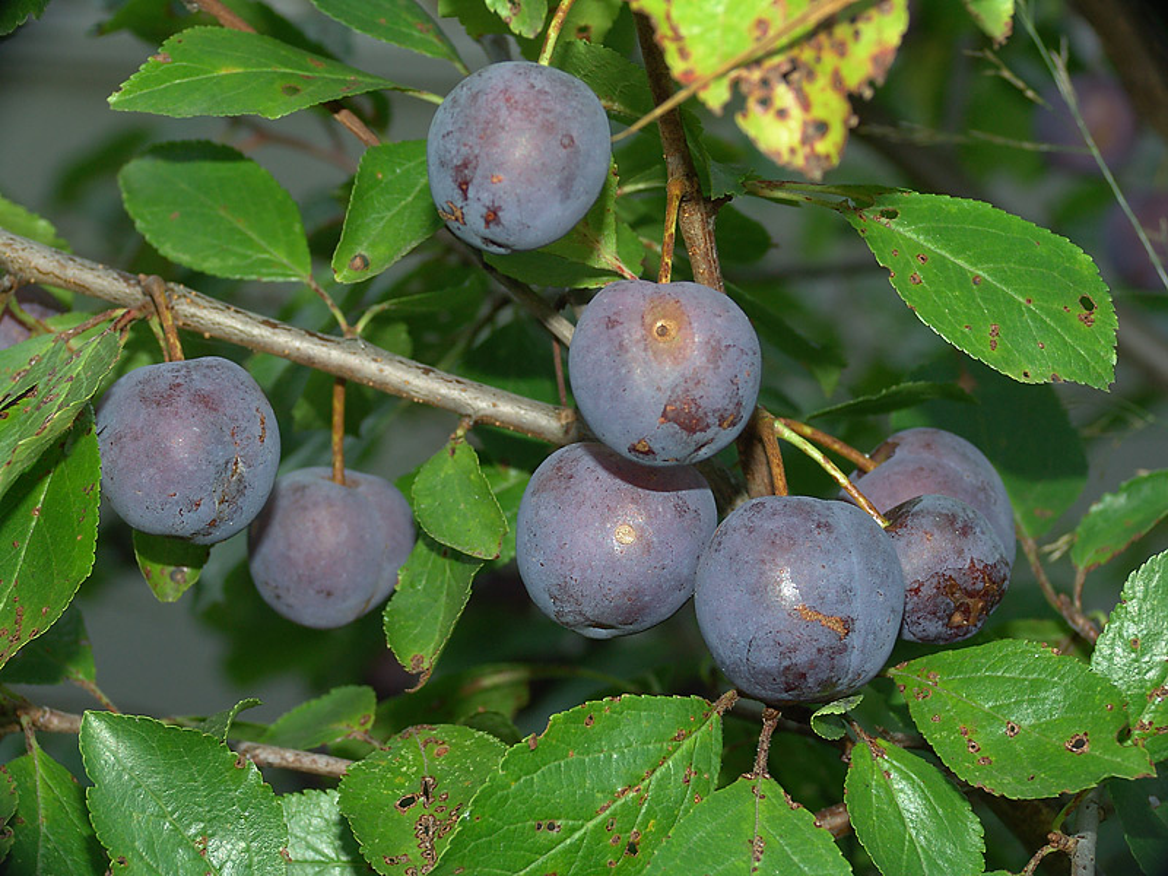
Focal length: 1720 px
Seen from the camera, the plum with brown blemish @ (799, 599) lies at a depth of 22 cm.
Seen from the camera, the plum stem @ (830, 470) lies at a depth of 24 cm.
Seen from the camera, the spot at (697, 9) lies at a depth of 17 cm.
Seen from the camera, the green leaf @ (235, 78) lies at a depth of 26 cm.
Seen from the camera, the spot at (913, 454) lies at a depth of 26 cm.
